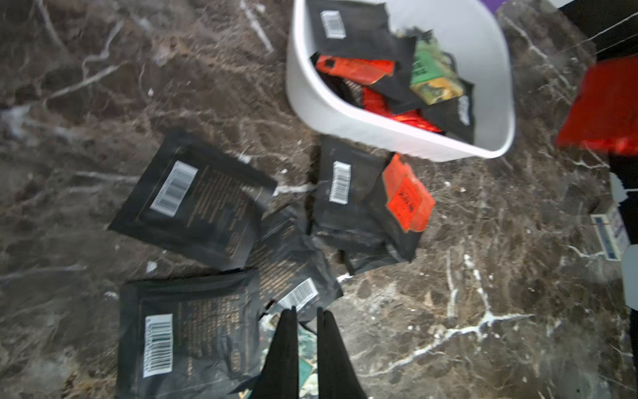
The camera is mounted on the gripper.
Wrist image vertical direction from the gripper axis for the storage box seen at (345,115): up
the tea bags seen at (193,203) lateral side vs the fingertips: left
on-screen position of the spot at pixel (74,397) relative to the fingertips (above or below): below
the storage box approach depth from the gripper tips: 10 cm
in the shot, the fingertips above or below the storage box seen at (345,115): below
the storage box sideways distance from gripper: right: 2 cm
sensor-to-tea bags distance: 16 cm
